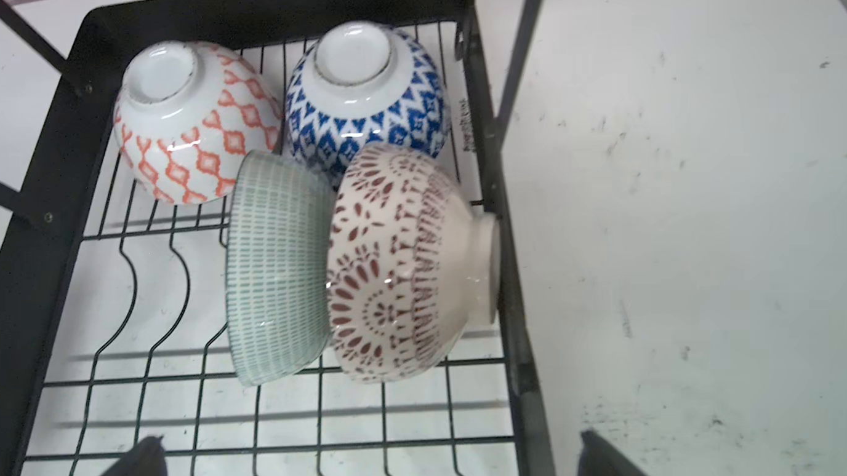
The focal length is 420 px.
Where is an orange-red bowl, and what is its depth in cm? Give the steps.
Pixel: (193, 125)
Edges: (133, 170), (247, 62)
Apparent size = √((247 - 133)² + (170 - 62)²) = 157 px
Actual size ≈ 9.9 cm
Distance from the camera = focal length × actual size / apparent size = 420 × 9.9 / 157 = 26.5 cm
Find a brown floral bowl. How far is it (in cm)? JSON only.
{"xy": [398, 265], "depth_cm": 16.2}
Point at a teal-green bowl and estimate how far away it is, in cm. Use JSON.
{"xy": [272, 272], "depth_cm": 17.0}
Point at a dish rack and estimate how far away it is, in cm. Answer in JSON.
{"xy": [40, 241], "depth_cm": 25.3}
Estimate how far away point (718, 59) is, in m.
0.306
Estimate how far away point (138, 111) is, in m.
0.254
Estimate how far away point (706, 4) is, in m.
0.327
